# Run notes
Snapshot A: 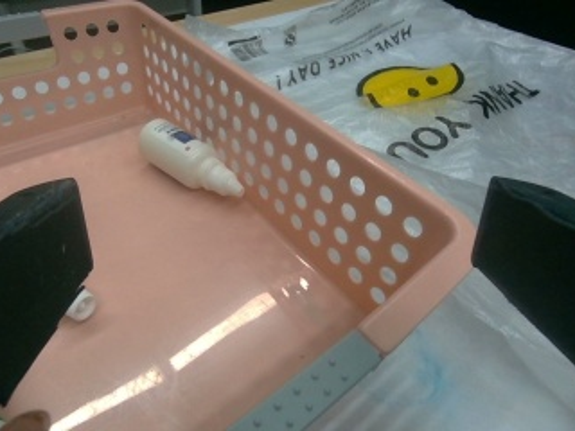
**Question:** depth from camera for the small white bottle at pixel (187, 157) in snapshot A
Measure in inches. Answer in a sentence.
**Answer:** It's roughly 9.6 inches from the lens.

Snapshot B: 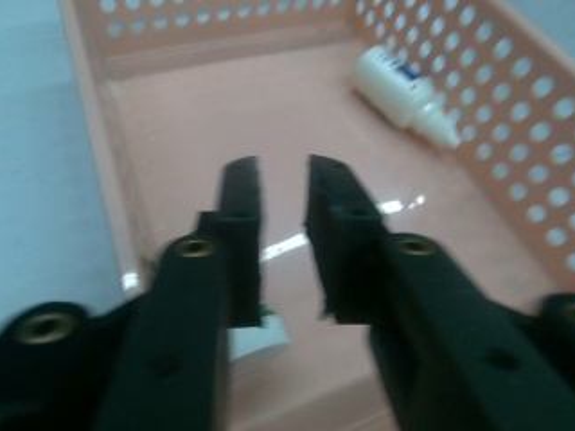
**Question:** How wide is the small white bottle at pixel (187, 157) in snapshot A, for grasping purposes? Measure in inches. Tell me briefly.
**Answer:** Roughly 1.1 inches.

